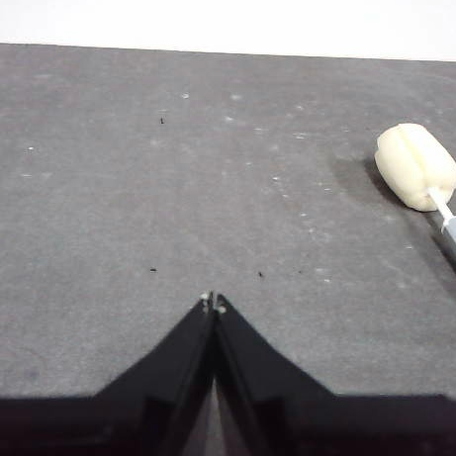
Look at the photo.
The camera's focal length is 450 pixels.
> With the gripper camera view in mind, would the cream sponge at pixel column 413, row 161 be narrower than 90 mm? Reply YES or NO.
YES
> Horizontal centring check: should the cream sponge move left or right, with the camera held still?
left
